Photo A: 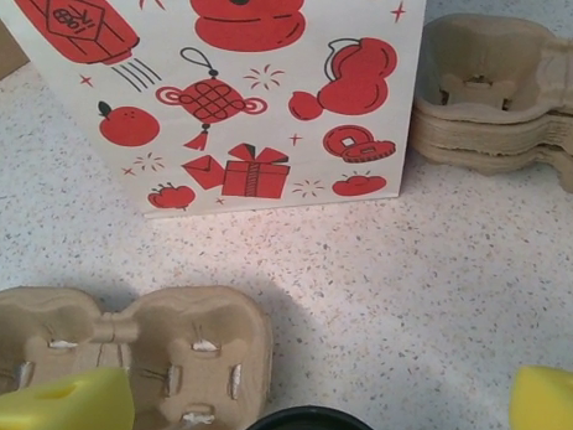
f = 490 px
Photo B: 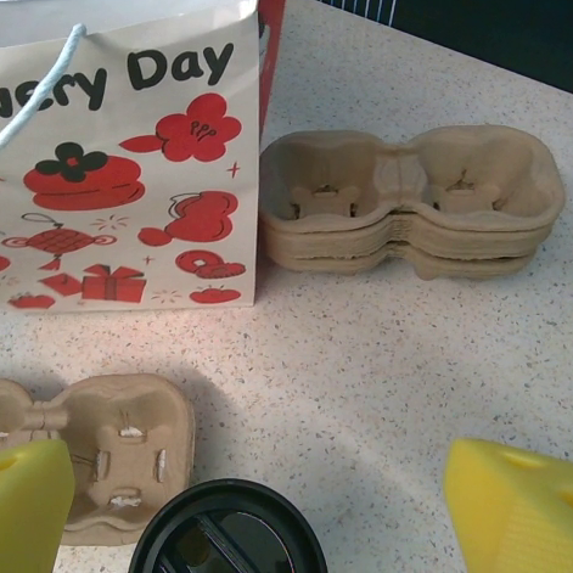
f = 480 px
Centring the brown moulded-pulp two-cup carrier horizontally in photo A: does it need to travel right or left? right
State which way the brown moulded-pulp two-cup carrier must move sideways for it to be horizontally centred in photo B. left
